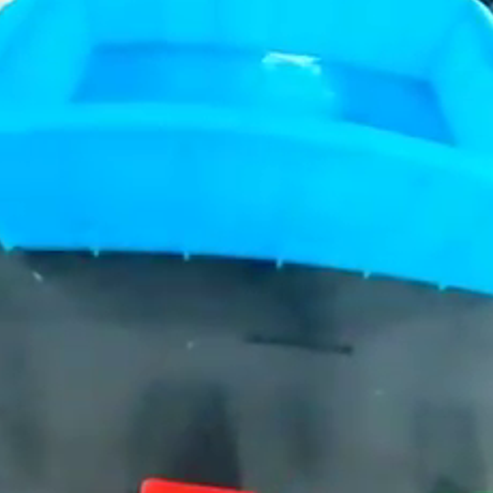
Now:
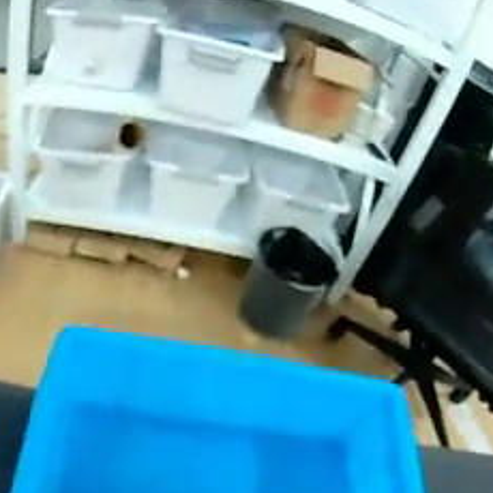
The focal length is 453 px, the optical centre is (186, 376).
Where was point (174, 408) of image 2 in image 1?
[215, 30]
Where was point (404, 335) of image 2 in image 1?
hidden
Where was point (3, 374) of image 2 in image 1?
hidden
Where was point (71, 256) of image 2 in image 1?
hidden
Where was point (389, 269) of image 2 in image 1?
hidden
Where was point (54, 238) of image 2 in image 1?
hidden
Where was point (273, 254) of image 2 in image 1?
hidden
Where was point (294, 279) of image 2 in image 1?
hidden
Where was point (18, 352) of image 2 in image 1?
hidden
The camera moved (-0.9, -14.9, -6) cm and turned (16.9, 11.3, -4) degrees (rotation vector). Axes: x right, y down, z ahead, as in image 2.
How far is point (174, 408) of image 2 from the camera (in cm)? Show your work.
Match in image 1: (215, 30)
Lens distortion: too large to triangulate
Depth: about 30.6 cm
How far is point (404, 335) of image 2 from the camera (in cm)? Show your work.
Match in image 1: hidden, so can't triangulate
Depth: about 158.1 cm
